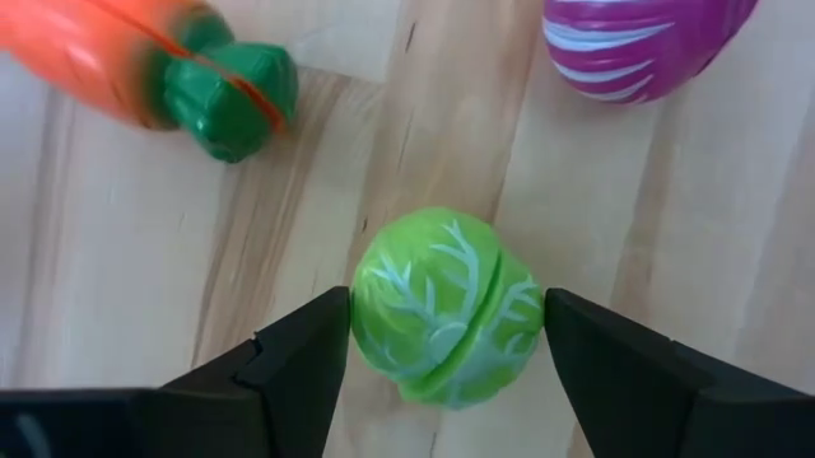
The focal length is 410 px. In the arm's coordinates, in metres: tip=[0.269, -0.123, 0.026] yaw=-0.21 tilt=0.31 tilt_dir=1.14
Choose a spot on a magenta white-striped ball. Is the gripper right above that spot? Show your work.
Magenta white-striped ball: at (632, 46)
Going straight down, the gripper lands at: (449, 305)
Gap right in the image ≈ 0.053 m
Gap up in the image ≈ 0.071 m
Image right, in the arm's axes = (cos(yaw), sin(yaw)) = (cos(-0.21), sin(-0.21)) = (0.978, -0.208)
Image up, in the arm's axes = (-sin(yaw), cos(yaw)) = (0.208, 0.978)
Move = gap right * image right + gap up * image up = 0.053 * (0.978, -0.208) + 0.071 * (0.208, 0.978) = (0.067, 0.058) m
Target = tip + move = (0.269, -0.123) + (0.067, 0.058) = (0.336, -0.065) m
Length of the move = sqrt(0.067^2 + 0.058^2) = 0.089 m
Lined up (within 0.02 m)? 0.089 >= 0.02, so no
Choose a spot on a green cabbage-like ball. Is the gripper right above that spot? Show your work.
Green cabbage-like ball: at (446, 294)
Going straight down, the gripper lands at: (449, 305)
Gap right in the image ≈ -0.002 m
Gap up in the image ≈ 0.004 m
Image right, in the arm's axes = (cos(yaw), sin(yaw)) = (cos(-0.21), sin(-0.21)) = (0.978, -0.208)
Image up, in the arm's axes = (-sin(yaw), cos(yaw)) = (0.208, 0.978)
Move = gap right * image right + gap up * image up = -0.002 * (0.978, -0.208) + 0.004 * (0.208, 0.978) = (-0.001, 0.004) m
Target = tip + move = (0.269, -0.123) + (-0.001, 0.004) = (0.268, -0.119) m
Length of the move = sqrt((-0.001)^2 + 0.004^2) = 0.004 m
Lined up (within 0.02 m)? 0.004 < 0.02, so yes
